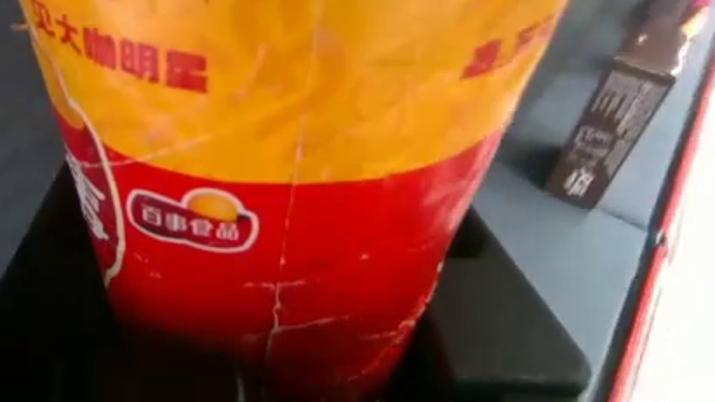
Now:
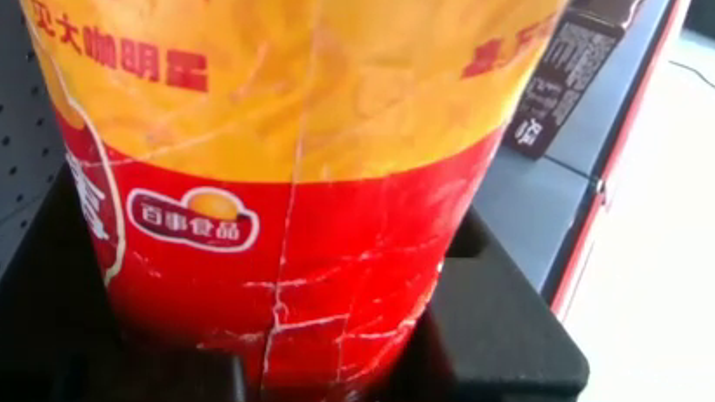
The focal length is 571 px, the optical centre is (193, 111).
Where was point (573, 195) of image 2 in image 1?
[631, 250]
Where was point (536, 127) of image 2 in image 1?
[587, 178]
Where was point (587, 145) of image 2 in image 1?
[643, 196]
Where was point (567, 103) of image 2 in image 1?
[619, 153]
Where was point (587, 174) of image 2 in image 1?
[645, 226]
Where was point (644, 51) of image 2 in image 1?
[693, 92]
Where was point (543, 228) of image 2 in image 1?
[602, 286]
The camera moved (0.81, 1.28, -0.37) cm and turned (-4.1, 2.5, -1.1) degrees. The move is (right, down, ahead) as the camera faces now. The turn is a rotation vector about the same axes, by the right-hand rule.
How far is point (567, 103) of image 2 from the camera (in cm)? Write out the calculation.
Same point in image 1: (619, 153)
Lens distortion: small
Without the rotation = (619, 153) rotated by (4.1, -2.5, 1.1) degrees = (580, 119)
Parallax in y = 119 - 103 = 16 px
Pixels from centre = 119 - 111 = 8 px
Depth = (focal length × move down - pixels from centre × move ahead) / parallax = (571 × 1.28 - 8 × (-0.37)) / 16 = (730.88 - (-2.96)) / 16 = 733.84 / 16 = 45.9 cm
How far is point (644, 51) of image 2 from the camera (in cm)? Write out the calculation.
Same point in image 1: (693, 92)
Lens distortion: too large to triangulate
Depth ≈ 63.2 cm
